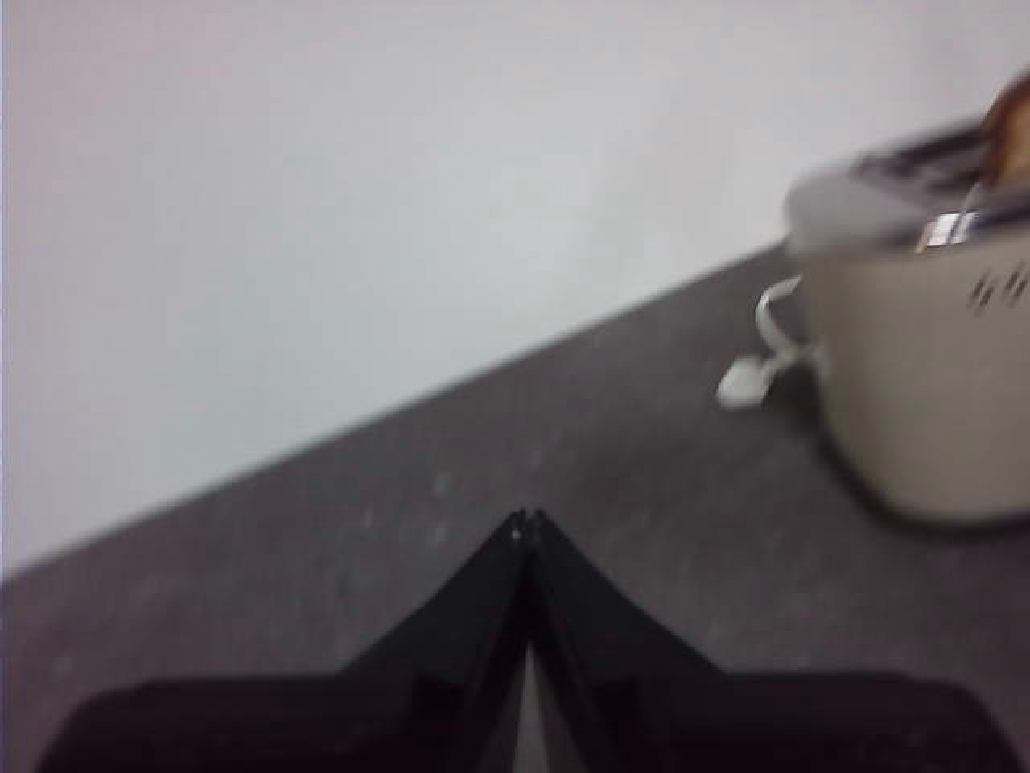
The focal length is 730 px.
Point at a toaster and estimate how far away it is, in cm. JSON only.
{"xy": [910, 253], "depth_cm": 30.5}
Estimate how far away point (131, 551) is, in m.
0.671
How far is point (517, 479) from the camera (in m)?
0.580
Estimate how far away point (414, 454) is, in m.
0.671
